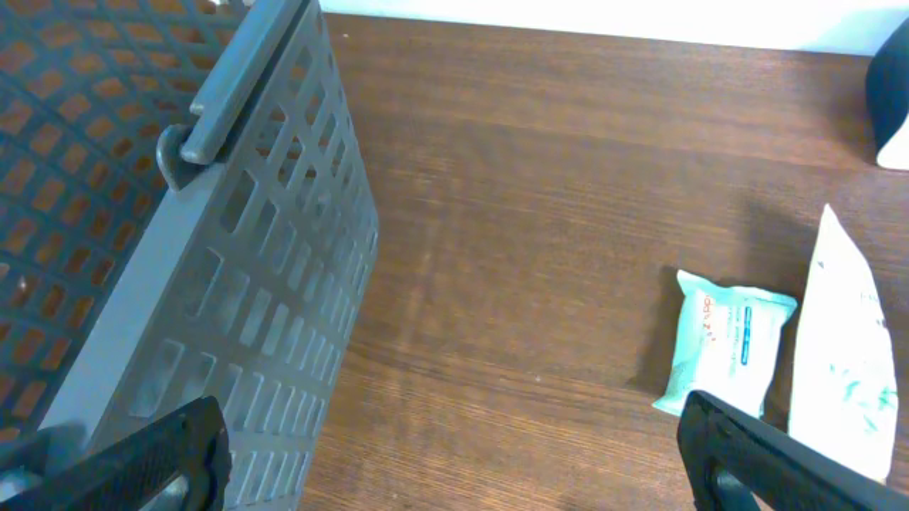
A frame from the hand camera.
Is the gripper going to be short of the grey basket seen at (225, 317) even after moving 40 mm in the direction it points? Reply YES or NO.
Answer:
YES
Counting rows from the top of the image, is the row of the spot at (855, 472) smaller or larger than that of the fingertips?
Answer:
larger
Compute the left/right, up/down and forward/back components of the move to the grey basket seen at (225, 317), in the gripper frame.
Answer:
left 97 mm / down 36 mm / forward 92 mm
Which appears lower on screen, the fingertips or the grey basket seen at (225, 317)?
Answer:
the fingertips
